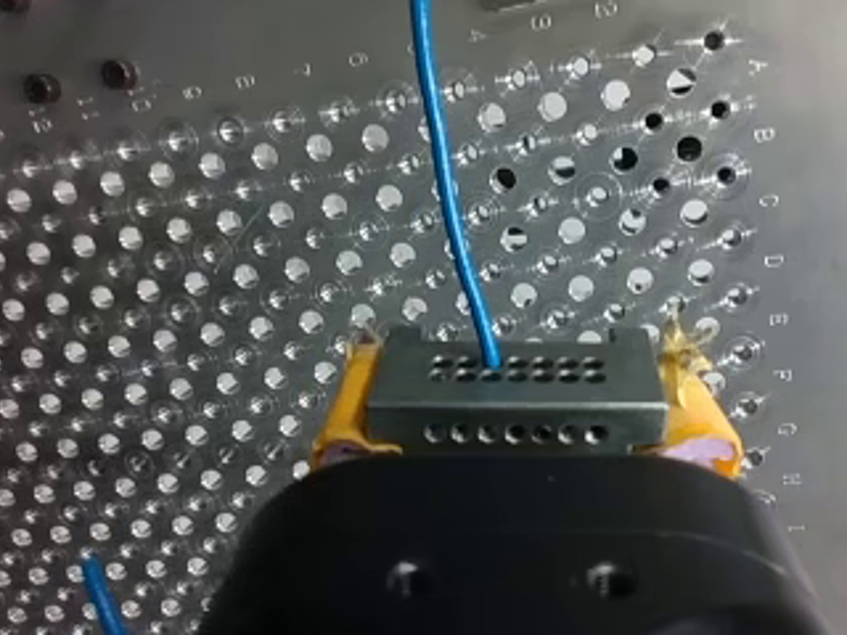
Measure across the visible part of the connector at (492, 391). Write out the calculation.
True size ≈ 4.4 cm
Edge pixels: (366, 391), (663, 391)
Size in pixels = 663 − 366 = 297 px
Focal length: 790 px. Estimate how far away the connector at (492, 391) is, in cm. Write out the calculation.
Depth = focal length × true size ÷ size in pixels = 790 × 4.4 ÷ 297 = 11.7 cm
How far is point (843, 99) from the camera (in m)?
0.240
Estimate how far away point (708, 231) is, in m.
0.260
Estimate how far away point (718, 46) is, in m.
0.241
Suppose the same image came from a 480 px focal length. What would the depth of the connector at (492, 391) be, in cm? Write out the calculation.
Depth = focal length × true size ÷ size in pixels = 480 × 4.4 ÷ 297 = 7.1 cm
